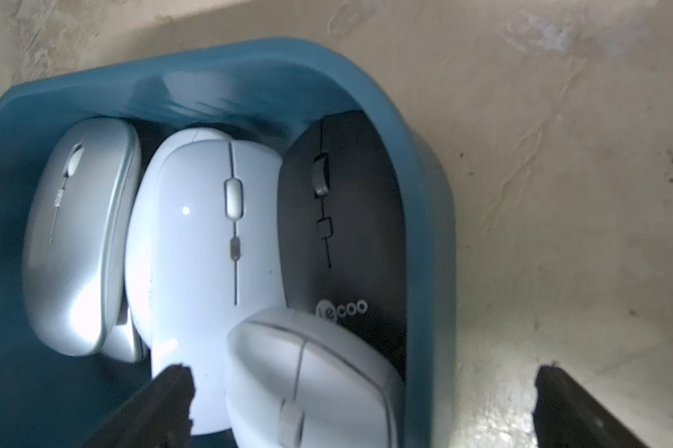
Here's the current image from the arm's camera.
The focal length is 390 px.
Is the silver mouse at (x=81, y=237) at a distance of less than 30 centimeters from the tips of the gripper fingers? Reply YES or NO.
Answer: YES.
